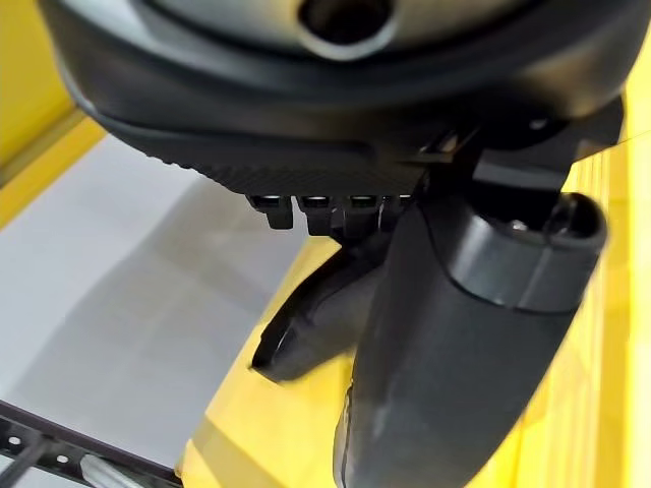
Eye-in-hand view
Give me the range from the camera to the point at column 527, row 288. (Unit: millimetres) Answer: 53
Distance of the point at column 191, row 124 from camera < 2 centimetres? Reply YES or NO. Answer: NO.
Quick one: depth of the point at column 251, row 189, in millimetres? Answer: 87
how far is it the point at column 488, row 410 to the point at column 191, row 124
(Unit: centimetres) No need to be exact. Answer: 8
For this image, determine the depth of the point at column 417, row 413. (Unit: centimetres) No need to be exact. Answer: 7
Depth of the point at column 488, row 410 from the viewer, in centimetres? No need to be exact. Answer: 6
